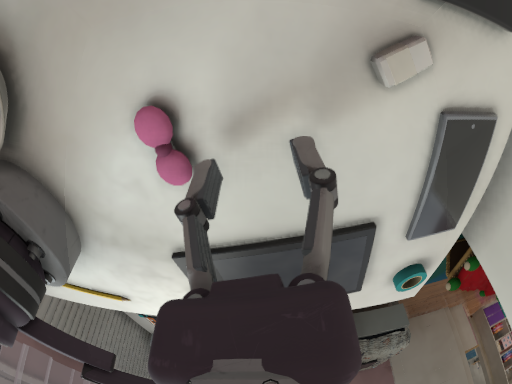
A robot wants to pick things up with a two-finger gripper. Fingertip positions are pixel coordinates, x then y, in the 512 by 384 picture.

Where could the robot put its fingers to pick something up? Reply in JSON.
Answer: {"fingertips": [[386, 28], [409, 88]]}

